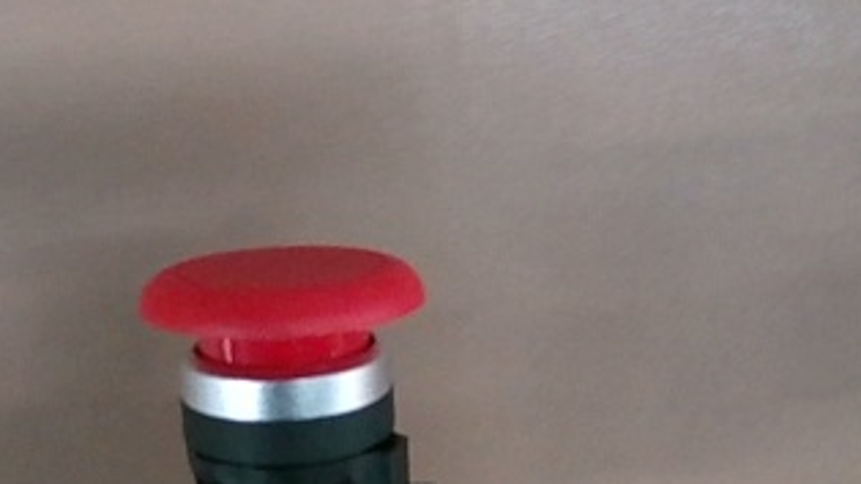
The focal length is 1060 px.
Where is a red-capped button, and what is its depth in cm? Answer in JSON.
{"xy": [291, 310], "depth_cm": 13.1}
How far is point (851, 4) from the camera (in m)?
0.24
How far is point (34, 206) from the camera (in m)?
0.25
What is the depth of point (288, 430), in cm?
13.3
